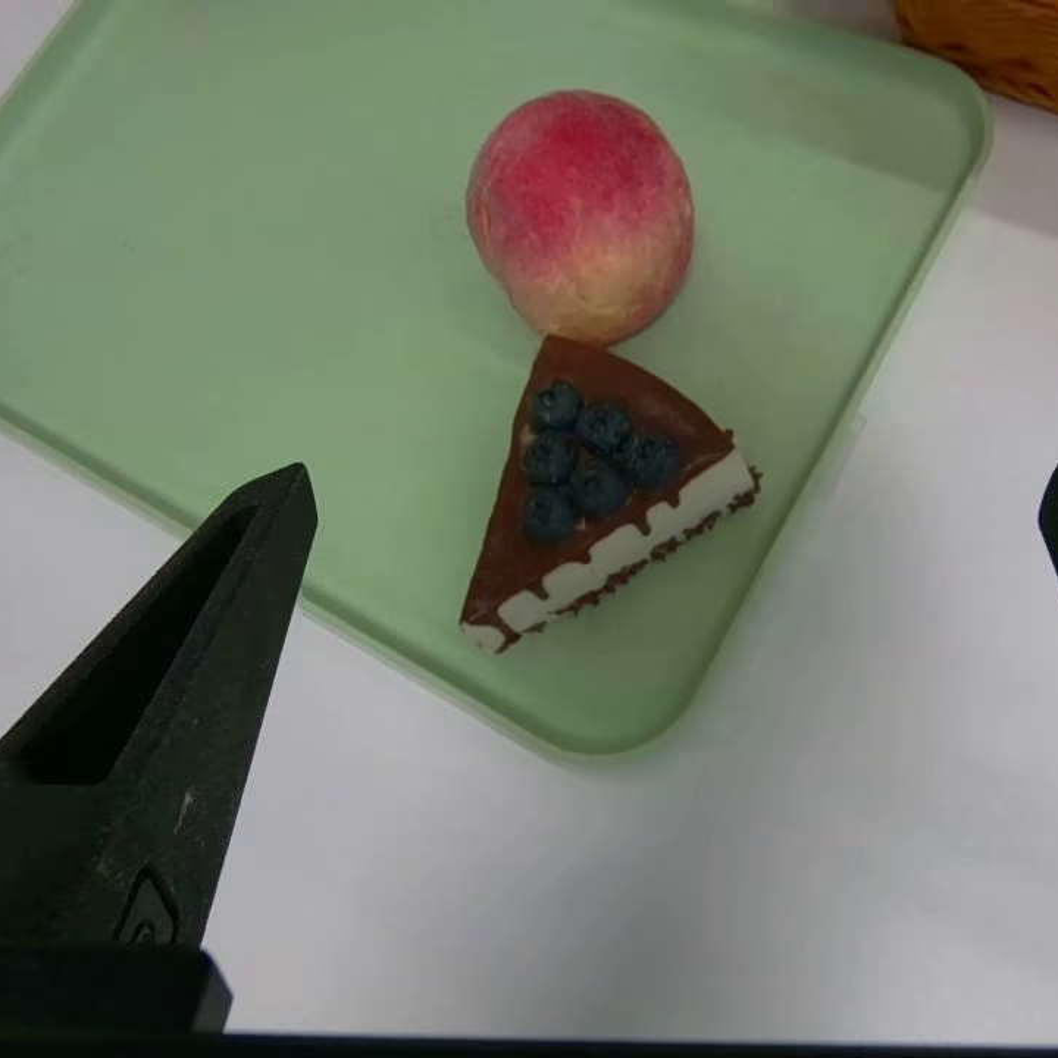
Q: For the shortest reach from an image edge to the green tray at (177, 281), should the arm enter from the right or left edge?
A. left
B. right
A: A
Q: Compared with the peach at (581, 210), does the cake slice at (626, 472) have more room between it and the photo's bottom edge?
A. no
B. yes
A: A
